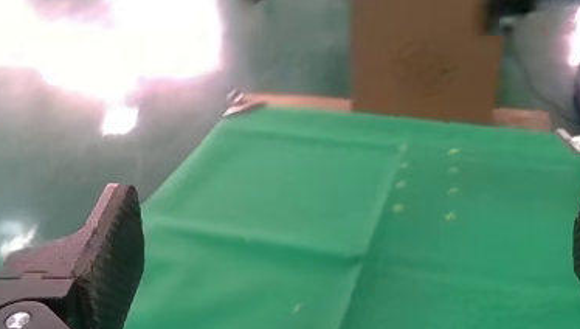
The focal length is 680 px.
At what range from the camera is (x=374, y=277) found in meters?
0.855

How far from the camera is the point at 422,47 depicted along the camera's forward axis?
2.061m

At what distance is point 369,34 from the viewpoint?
6.772 feet

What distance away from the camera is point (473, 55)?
6.722 feet

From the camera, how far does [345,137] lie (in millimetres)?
1133

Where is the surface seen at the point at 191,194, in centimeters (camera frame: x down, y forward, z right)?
(4.5, 101.3, -14.5)

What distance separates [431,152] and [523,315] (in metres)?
0.369

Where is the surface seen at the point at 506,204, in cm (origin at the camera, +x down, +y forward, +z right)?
(5.8, 97.5, 31.7)

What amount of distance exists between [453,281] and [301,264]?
0.639 feet

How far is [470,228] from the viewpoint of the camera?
3.054 ft

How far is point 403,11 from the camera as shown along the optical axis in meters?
2.010

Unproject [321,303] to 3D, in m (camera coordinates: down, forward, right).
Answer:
(0.168, 0.817, 0.040)

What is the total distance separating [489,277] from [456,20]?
130.3 cm

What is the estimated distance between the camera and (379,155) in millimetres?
1091

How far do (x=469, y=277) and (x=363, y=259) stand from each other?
13.6 centimetres

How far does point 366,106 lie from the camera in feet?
7.220

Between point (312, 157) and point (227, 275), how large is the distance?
29.5cm
